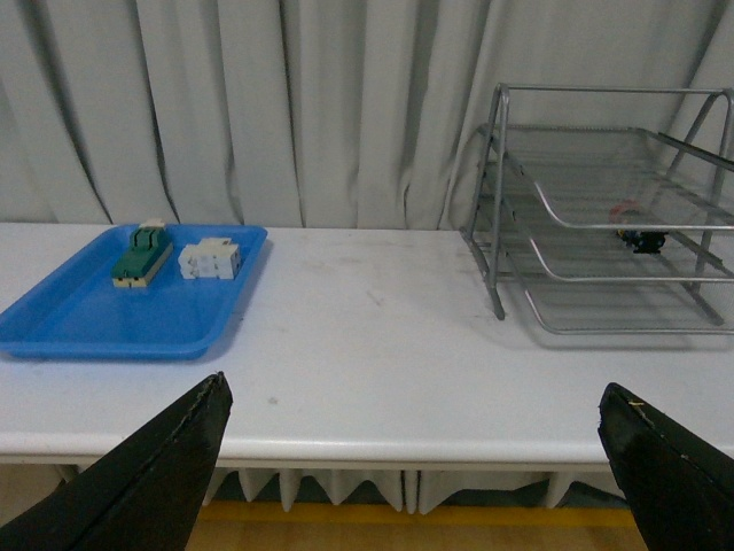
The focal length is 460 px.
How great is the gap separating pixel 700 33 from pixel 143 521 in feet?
2.796

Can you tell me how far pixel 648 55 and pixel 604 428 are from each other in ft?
2.461

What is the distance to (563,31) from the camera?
2.071 feet

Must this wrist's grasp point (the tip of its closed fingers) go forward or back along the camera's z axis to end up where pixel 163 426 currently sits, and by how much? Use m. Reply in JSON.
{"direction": "back", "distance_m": 0.022}

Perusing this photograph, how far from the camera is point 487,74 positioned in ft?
2.171

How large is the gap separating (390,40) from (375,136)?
136 millimetres

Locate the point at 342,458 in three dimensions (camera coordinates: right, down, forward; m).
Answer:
(-0.022, 0.158, 0.408)

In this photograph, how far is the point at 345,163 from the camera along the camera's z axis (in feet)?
2.478

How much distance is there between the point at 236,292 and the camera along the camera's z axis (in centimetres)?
59.2

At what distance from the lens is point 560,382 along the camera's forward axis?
1.593ft

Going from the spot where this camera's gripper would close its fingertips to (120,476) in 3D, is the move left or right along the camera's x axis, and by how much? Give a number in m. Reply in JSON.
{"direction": "left", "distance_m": 0.046}

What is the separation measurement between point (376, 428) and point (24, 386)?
371 mm

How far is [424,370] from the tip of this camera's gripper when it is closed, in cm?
40.9

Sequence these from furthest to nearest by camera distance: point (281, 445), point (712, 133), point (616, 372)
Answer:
point (712, 133)
point (616, 372)
point (281, 445)

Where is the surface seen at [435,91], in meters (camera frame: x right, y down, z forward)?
(0.102, -0.284, 0.680)

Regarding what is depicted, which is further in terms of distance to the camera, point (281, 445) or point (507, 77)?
point (507, 77)

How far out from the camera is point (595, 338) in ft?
1.820

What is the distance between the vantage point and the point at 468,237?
0.773m

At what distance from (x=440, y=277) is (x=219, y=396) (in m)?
0.601

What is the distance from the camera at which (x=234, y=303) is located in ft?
1.874

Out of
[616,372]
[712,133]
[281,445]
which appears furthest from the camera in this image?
[712,133]

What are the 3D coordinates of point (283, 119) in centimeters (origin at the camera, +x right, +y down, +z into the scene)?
(-12.7, -25.0, 70.3)

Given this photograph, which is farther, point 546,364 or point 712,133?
point 712,133

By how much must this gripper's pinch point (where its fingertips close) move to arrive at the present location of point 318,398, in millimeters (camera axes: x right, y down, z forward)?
(-58, 96, 359)

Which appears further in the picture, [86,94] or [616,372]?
[86,94]

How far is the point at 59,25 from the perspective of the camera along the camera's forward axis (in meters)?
0.627
